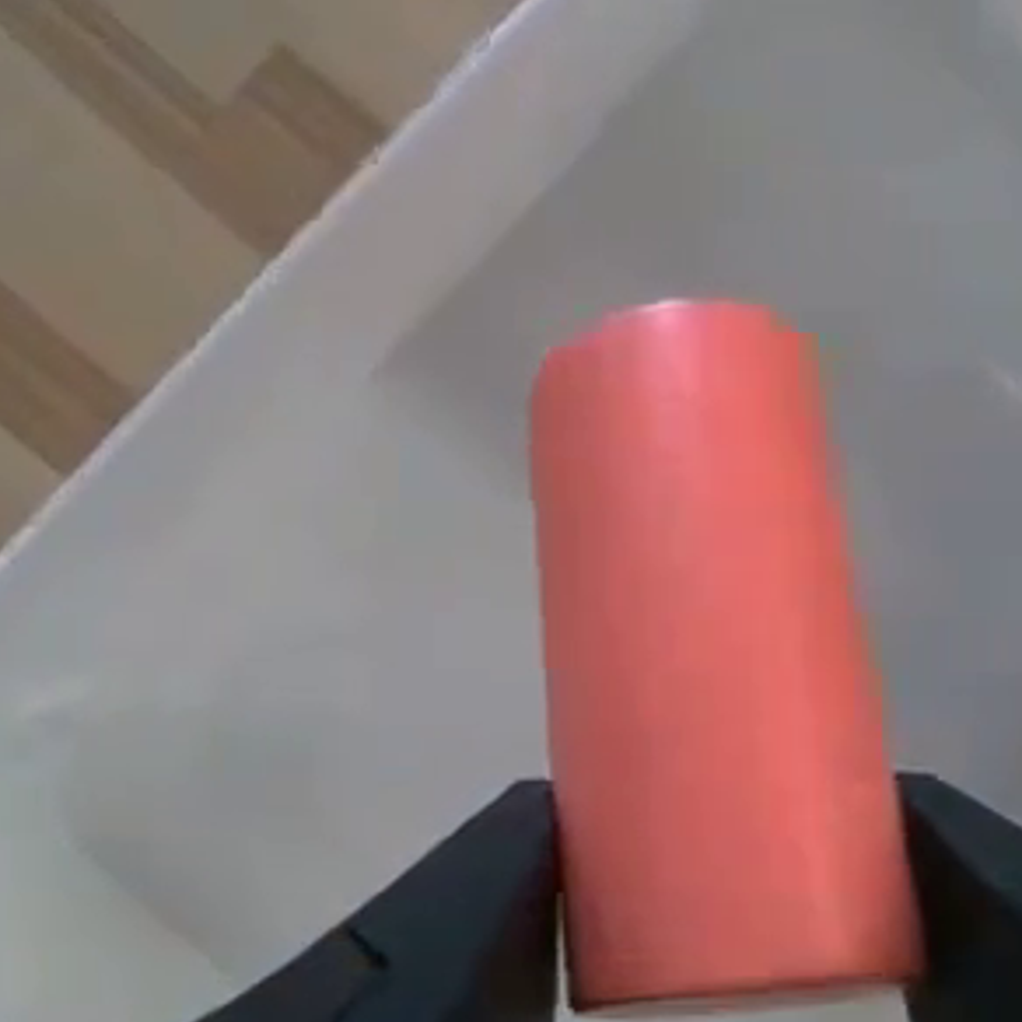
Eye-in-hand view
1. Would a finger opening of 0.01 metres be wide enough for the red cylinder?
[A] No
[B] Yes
[A] No
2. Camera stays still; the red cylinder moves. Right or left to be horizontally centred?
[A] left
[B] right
[A] left
